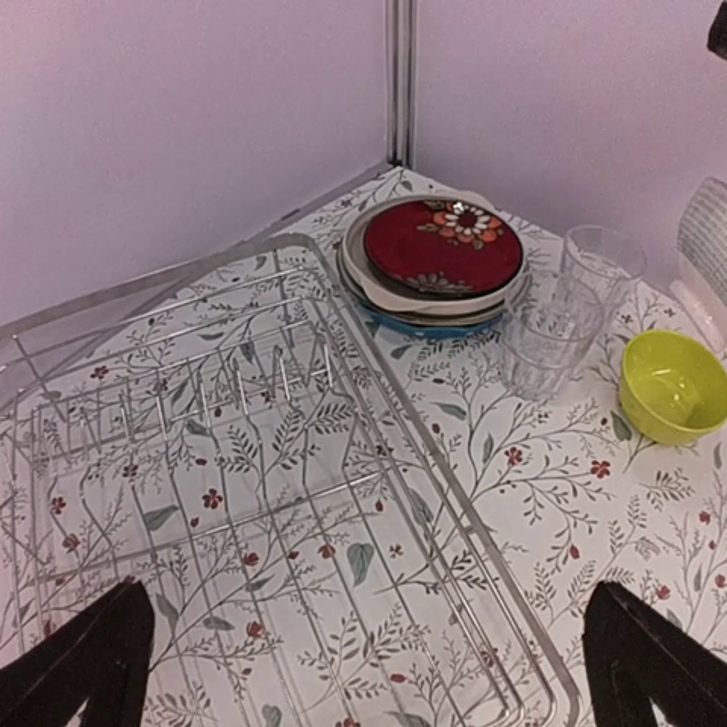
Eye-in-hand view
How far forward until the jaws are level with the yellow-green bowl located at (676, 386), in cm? 31.3cm
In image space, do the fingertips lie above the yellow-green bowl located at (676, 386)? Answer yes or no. No
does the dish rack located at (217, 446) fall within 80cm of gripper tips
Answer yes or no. Yes
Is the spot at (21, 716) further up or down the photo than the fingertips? Down
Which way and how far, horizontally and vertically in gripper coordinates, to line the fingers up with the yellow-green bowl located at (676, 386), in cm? Right: 29.1cm; down: 12.2cm
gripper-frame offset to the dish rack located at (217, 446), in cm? Left: 12.5cm; down: 15.8cm; forward: 27.9cm
